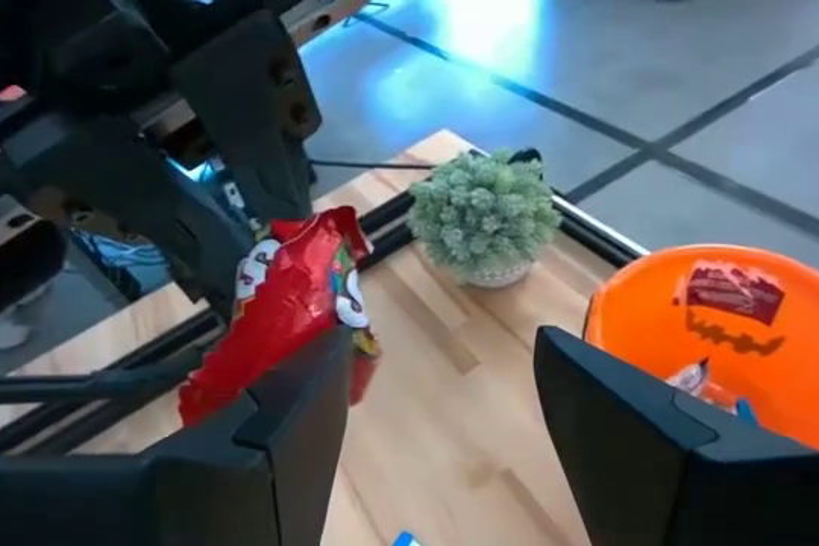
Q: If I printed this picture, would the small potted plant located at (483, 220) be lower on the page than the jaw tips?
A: No.
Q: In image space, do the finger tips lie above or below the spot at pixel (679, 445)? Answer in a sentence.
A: The finger tips appear above the spot at pixel (679, 445) in the frame.
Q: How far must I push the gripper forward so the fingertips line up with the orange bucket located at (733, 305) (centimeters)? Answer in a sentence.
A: Only counting the approach direction, the orange bucket located at (733, 305) is forward of the fingertip plane by 24.5 cm.
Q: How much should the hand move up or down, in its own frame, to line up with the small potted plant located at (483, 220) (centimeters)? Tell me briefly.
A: You'd move 6.6 cm down.
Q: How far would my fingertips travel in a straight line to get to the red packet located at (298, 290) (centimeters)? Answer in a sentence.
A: The straight-line distance between the gripper tips and the red packet located at (298, 290) is 3.7 cm.
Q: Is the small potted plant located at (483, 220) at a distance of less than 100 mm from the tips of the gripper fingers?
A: No.
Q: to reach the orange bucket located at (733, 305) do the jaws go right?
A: Yes.
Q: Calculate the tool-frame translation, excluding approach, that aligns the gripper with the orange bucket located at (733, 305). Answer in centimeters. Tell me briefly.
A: It's 23.7 cm right and 10.2 cm down.
